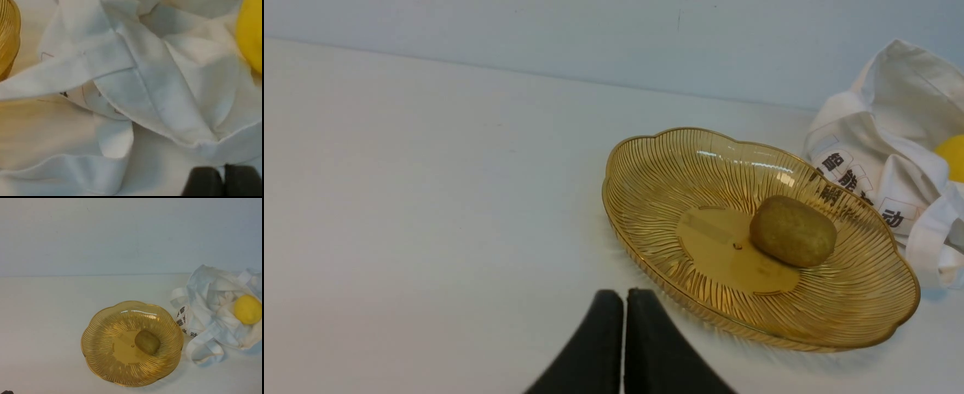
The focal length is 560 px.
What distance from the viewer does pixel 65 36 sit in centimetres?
36.3

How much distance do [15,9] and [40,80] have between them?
0.123 meters

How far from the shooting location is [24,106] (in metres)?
0.414

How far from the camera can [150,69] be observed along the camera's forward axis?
0.338 meters

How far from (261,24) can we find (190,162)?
0.096 meters

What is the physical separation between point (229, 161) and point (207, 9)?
0.621 ft

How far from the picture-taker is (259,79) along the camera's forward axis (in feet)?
1.174

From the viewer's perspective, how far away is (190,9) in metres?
0.470

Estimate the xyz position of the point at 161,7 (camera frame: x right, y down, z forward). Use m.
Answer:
(0.023, -0.070, 0.432)

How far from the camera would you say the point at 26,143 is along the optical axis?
0.382 metres

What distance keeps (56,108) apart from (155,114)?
0.098 m

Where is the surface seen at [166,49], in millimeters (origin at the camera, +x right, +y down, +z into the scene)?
(22, -31, 352)

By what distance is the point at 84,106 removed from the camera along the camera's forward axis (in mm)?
371

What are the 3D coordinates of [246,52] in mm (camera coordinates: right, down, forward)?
(72, -28, 348)

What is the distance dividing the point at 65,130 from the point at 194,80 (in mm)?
100

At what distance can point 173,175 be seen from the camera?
13.53 inches

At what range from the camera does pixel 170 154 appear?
35.9 cm

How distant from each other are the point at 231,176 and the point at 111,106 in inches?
9.47
